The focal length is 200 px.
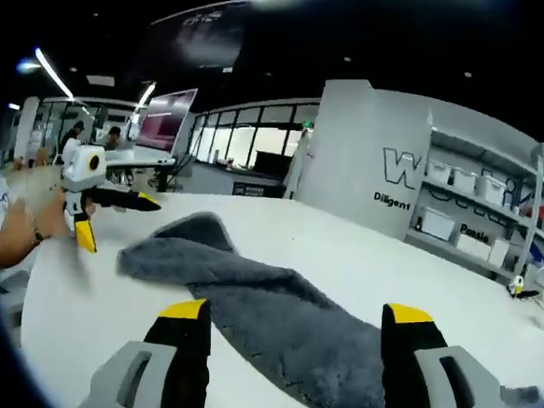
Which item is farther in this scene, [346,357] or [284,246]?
[284,246]

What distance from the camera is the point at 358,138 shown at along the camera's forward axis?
2.543 m

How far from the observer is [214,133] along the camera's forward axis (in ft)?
19.613

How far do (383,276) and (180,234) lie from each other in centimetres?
44.8

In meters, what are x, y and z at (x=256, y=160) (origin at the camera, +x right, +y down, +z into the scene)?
(-0.392, -1.059, 4.705)

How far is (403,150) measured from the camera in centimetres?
215.6

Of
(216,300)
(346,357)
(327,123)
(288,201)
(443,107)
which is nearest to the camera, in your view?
(346,357)

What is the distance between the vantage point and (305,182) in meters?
3.052

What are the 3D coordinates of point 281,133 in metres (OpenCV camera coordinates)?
(0.188, -1.594, 4.310)

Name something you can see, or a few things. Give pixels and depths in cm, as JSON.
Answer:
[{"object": "towel", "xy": [262, 309], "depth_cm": 21.5}, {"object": "wall screen", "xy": [164, 122], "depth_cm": 58.0}]

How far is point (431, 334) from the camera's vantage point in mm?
54

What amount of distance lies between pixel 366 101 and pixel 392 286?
2.915 metres

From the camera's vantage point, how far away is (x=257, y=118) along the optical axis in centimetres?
483.0

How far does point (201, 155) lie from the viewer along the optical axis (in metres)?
6.380

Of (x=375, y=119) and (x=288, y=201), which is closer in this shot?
(x=288, y=201)

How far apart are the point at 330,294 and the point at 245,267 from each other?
0.500 feet

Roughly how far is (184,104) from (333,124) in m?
2.658

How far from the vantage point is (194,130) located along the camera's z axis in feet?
21.254
